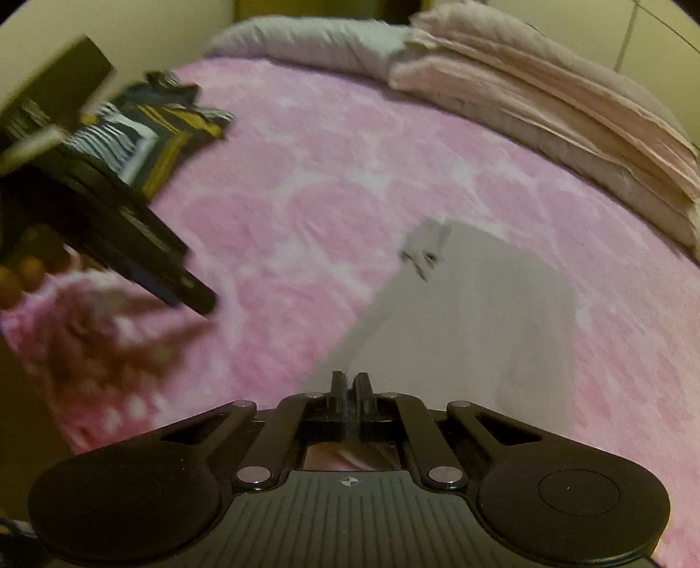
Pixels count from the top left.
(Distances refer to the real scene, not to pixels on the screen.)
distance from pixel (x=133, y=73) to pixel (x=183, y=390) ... 176cm
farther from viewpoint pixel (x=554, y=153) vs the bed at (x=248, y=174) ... pixel (x=554, y=153)
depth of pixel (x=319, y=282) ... 28cm
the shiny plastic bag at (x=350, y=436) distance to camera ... no shiny plastic bag in view
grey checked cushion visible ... false
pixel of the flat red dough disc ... no flat red dough disc in this image
